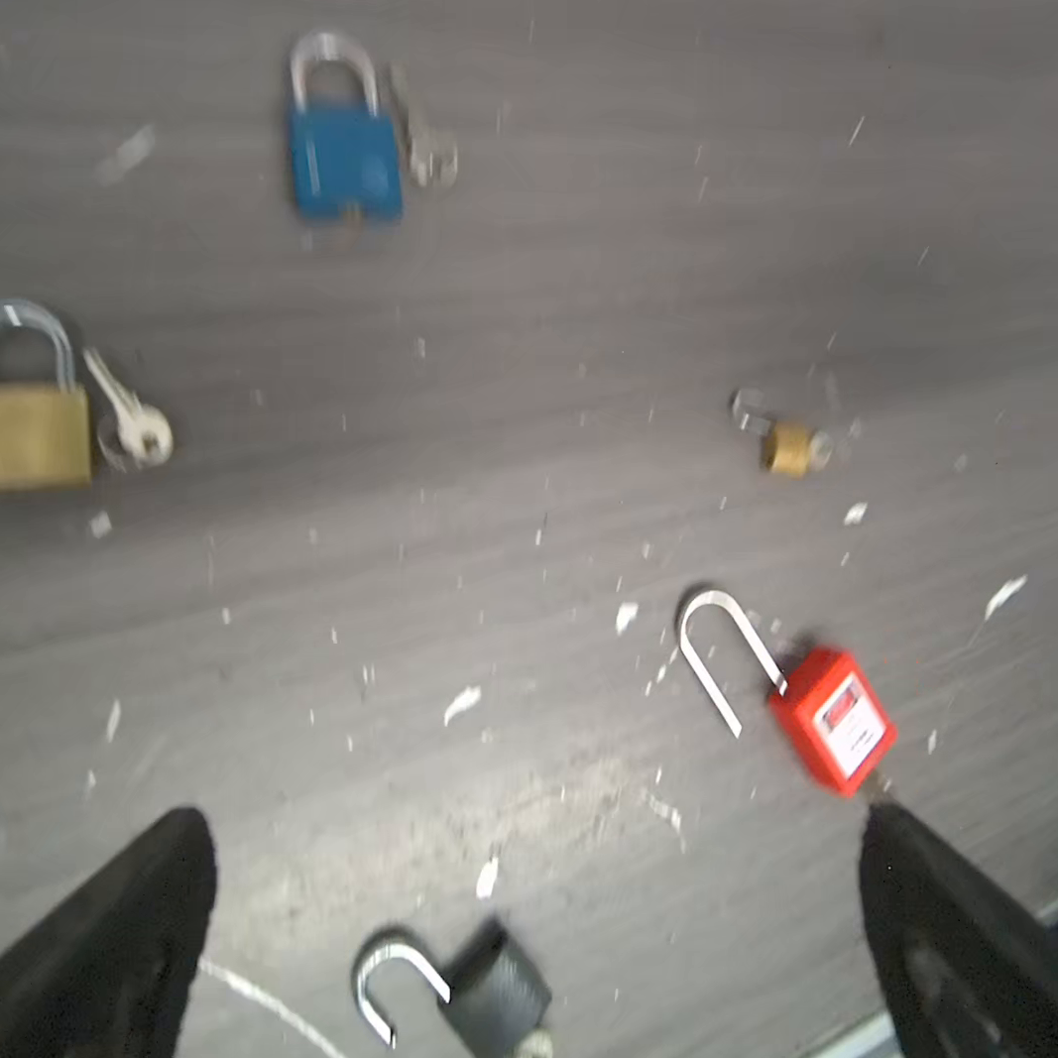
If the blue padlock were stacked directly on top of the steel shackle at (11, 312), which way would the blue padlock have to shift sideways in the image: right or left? Left.
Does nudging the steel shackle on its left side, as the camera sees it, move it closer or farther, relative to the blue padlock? Closer.
